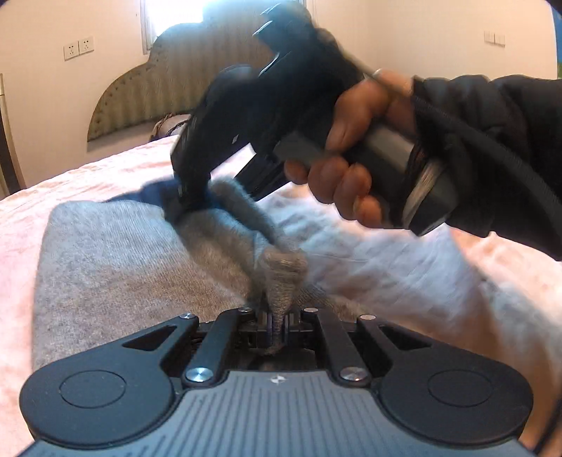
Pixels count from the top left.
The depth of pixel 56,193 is 383 millimetres.
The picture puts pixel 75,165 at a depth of 1046 millimetres.
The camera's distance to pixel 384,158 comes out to 124 millimetres.
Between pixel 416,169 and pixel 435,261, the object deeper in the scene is pixel 435,261.
